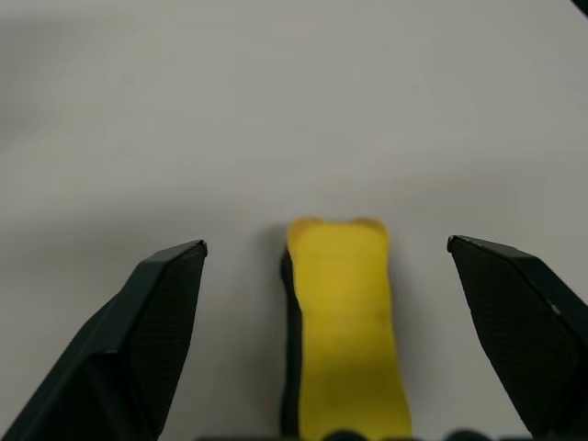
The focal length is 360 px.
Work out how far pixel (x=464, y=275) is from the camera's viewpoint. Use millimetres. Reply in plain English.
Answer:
It's roughly 97 millimeters from the lens.
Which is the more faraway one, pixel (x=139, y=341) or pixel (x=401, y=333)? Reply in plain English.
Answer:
That would be pixel (x=401, y=333).
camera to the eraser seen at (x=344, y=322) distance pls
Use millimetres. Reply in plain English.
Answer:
Depth: 115 millimeters.
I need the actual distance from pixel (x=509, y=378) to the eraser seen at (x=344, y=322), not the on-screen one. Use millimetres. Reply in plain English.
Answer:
About 48 millimeters apart.
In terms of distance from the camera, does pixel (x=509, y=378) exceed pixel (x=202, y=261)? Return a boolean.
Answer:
false
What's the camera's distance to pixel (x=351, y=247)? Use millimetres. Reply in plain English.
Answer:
Pixel (x=351, y=247) sits about 128 millimeters away.
